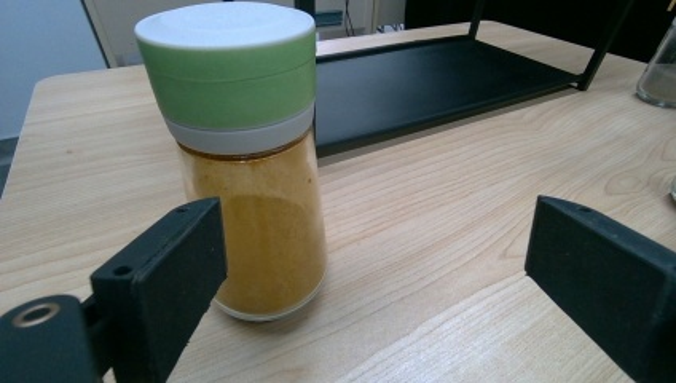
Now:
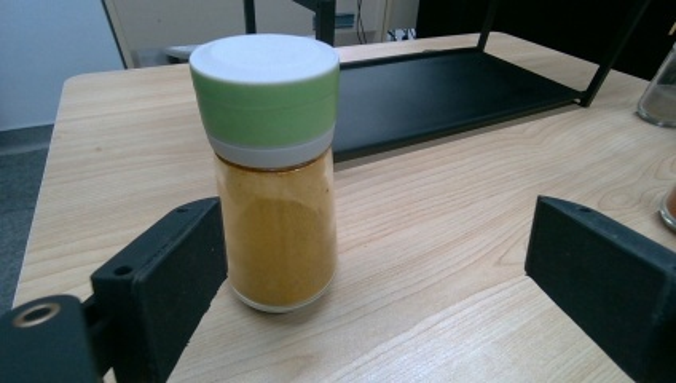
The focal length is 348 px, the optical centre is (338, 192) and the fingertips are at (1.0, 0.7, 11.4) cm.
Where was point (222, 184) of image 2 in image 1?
[187, 177]
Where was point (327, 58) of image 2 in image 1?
[299, 22]
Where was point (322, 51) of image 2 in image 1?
[293, 16]
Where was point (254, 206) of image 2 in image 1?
[225, 201]
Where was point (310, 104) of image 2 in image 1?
[279, 75]
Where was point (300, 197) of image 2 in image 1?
[278, 188]
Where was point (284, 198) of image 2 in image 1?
[259, 190]
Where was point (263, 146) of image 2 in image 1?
[228, 127]
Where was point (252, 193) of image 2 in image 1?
[222, 186]
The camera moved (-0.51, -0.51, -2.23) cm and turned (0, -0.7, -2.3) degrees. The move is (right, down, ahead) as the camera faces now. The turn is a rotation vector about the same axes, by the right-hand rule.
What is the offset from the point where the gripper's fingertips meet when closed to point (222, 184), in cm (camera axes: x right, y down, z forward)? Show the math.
Match in image 1: (187, 177)
Lens distortion: small
Without the rotation = (187, 177) rotated by (0, 0.7, 2.3) degrees = (193, 171)
Shift in x = 193 - 222 = -29 px
Pixels from centre = 193 - 338 = -145 px
Depth = (focal length × move right - pixels from centre × move ahead) / shift = (348 × (-0.51) - (-145) × (-2.23)) / (-29) = (-177.48 - 323.35) / (-29) = -500.83 / (-29) = 17.3 cm
Right of the camera = (x - centre x) × depth / focal length = (222 - 338) × 17.3 / 348 = -5.8 cm
Down from the camera = (y - centre y) × depth / focal length = (184 - 192) × 17.3 / 348 = -0.4 cm
Offset = (right, down, depth) - fingertips = (-5.8, -0.4, 17.3) - (1.0, 0.7, 11.4) = (-6.8, -1.1, 5.9) cm
Between the fingers? no
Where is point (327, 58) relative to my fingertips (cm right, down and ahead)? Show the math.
Match in image 1: (299, 22)
Lens distortion: small
Without the rotation = (299, 22) rotated by (0, 0.7, 2.3) degrees = (310, 21)
Shift in y = 21 - 58 = -37 px
Pixels from centre = 21 - 192 = -171 px
Depth = (focal length × move down - pixels from centre × move ahead) / shift = (348 × (-0.51) - (-171) × (-2.23)) / (-37) = (-177.48 - 381.33) / (-37) = -558.81 / (-37) = 15.1 cm
Right of the camera = (x - centre x) × depth / focal length = (327 - 338) × 15.1 / 348 = -0.5 cm
Down from the camera = (y - centre y) × depth / focal length = (58 - 192) × 15.1 / 348 = -5.8 cm
Offset = (right, down, depth) - fingertips = (-0.5, -5.8, 15.1) - (1.0, 0.7, 11.4) = (-1.5, -6.5, 3.7) cm
Between the fingers? no
